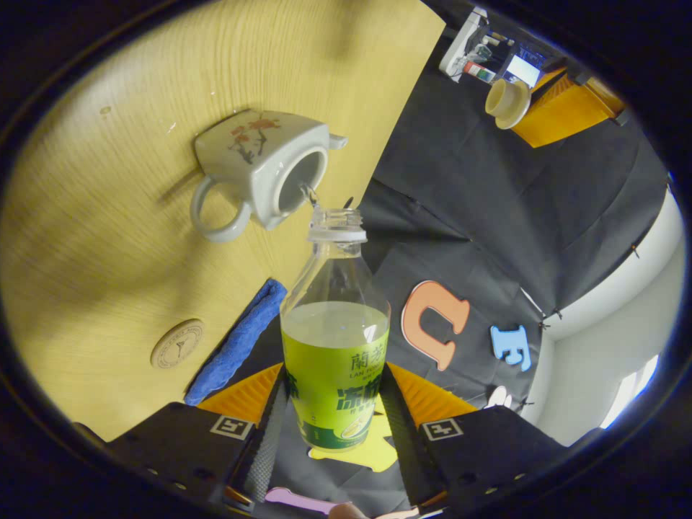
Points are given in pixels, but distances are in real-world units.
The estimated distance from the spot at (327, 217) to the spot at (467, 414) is 12 cm.
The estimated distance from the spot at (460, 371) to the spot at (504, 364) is 20 cm.
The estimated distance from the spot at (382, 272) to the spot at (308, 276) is 64 cm.
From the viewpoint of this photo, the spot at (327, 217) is 11 cm away.
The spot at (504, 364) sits 62 cm from the camera.
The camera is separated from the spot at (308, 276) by 11 cm.
